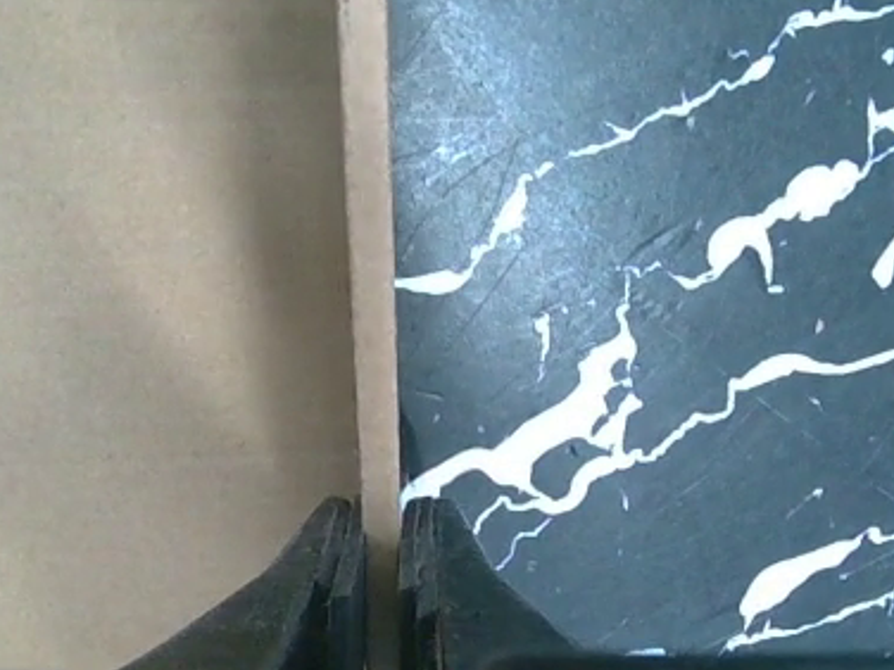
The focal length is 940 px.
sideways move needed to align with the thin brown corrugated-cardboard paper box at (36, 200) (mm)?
49 mm left
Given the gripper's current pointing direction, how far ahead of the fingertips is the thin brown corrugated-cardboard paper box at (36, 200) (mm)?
26 mm
